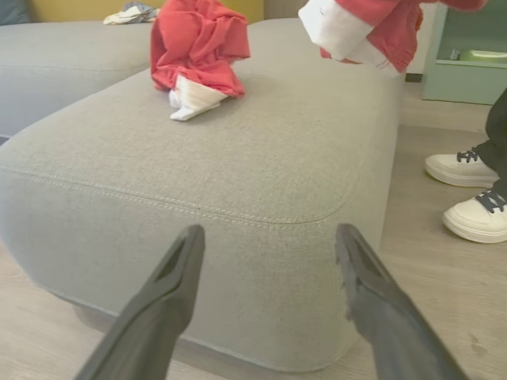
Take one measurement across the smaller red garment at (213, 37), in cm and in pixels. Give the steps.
Real size ≈ 13.0 cm
Edge pixels: (152, 31), (247, 41)
Apparent size = √((247 − 152)² + (41 − 31)²) = 96 px
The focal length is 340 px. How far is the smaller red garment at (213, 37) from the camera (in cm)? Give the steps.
Distance = focal length × real size / apparent size = 340 × 13.0 / 96 = 46.0 cm
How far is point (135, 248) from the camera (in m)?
0.38
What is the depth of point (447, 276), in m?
0.68
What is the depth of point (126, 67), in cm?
81.7
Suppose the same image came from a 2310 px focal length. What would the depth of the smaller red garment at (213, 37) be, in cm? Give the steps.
Distance = focal length × real size / apparent size = 2310 × 13.0 / 96 = 312.8 cm
